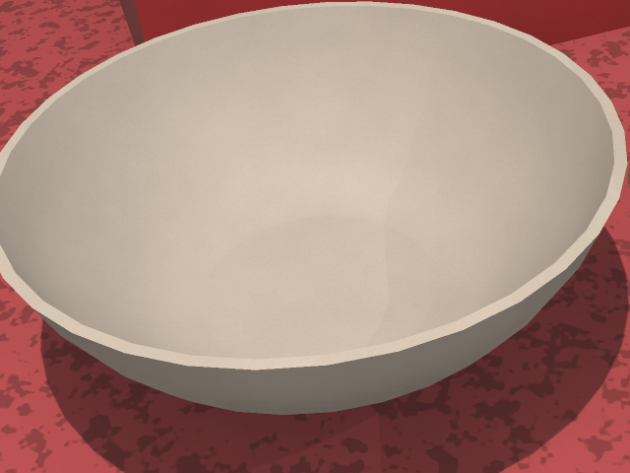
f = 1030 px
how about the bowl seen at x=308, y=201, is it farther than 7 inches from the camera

yes

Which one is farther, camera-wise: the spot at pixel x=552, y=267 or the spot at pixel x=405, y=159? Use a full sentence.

Of the spot at pixel x=552, y=267 and the spot at pixel x=405, y=159, the more remote from the camera is the spot at pixel x=405, y=159.

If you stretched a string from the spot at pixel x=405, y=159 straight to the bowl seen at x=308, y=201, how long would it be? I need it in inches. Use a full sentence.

The distance from the spot at pixel x=405, y=159 to the bowl seen at x=308, y=201 is 1.3 inches.

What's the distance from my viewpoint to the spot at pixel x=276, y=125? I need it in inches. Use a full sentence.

From the viewpoint of this photo, the spot at pixel x=276, y=125 is 13.3 inches away.

